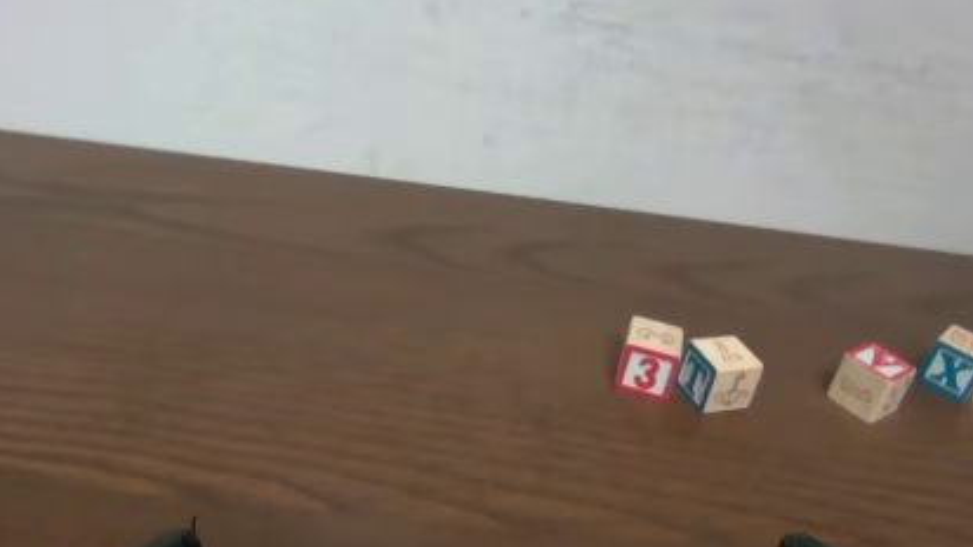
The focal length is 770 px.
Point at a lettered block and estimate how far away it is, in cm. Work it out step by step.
Position in the image: (722, 366)
Endpoints: (682, 373), (762, 373)
Apparent span = 762 − 682 = 80 px
True span ≈ 4.1 cm
Distance from the camera = focal length × true span / apparent span = 770 × 4.1 / 80 = 39.5 cm
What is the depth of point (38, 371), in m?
0.361
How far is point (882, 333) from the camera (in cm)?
51.0
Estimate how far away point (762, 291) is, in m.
0.538
